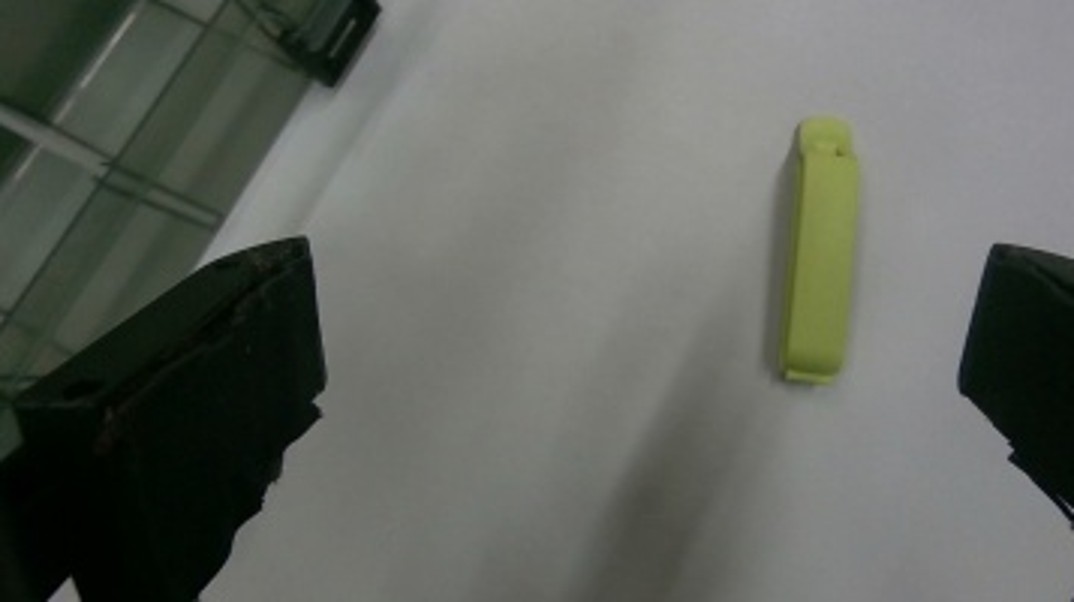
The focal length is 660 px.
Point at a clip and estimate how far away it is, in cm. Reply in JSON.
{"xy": [819, 251], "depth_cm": 15.3}
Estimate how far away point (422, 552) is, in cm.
15.3
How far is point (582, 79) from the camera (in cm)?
17.7
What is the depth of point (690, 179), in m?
0.170
